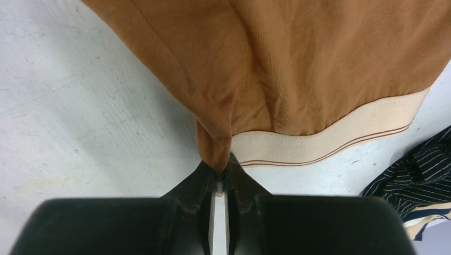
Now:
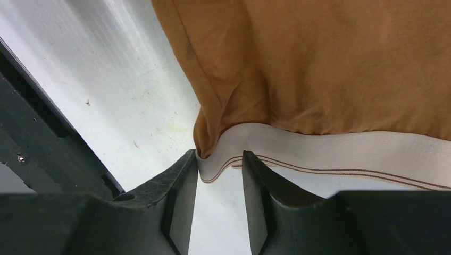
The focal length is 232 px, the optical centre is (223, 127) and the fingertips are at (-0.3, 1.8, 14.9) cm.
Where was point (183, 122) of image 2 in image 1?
[59, 173]
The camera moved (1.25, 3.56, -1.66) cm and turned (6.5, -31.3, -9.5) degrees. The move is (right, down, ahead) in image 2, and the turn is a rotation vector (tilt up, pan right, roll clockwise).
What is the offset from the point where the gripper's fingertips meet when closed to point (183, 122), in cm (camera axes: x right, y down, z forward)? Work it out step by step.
In image 1: (59, 173)
Lens distortion: small
Corrected for the turn = (59, 173) rotated by (-6.5, 31.3, 9.5) degrees = (199, 176)
Parallax in y = 176 - 122 = 54 px
Pixels from centre = 176 - 127 = 49 px
Depth = (focal length × move down - pixels from centre × move ahead) / parallax = (232 × 3.56 - 49 × (-1.66)) / 54 = (825.92 - (-81.34)) / 54 = 907.26 / 54 = 16.8 cm
Right of the camera = (x - centre x) × depth / focal length = (183 - 223) × 16.8 / 232 = -2.9 cm
Down from the camera = (y - centre y) × depth / focal length = (122 - 127) × 16.8 / 232 = -0.4 cm
Offset = (right, down, depth) - fingertips = (-2.9, -0.4, 16.8) - (-0.3, 1.8, 14.9) = (-2.6, -2.2, 1.9) cm
Between the fingers? no
